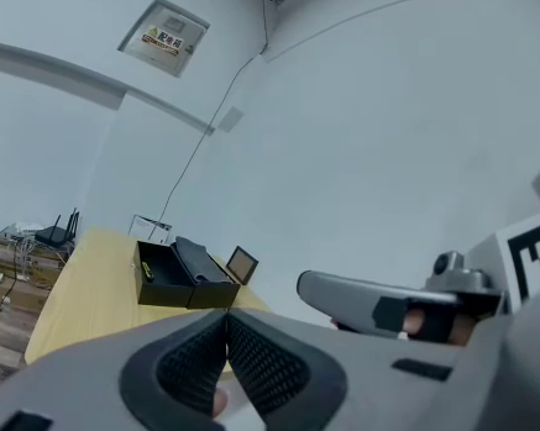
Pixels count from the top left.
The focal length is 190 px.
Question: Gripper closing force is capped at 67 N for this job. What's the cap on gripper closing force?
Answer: The closing force is capped at 67 N.

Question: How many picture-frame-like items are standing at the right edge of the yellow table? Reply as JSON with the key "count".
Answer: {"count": 1}

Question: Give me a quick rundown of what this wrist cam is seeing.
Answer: A gripper with dark textured jaws is in the foreground, with a second handheld device and some fingers to the right. Behind it is a light yellow table with an open black box and a small dark-framed item on it. The walls are plain white, with a metal panel high up and a router-like device with antennas off to the left.

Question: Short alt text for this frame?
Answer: Gripper facing a yellow table with an open black box

Question: What distance separates the box seen at <178, 274> from the camera? Use a full sentence.
Answer: From the lens, the box seen at <178, 274> is about 48.2 cm away.

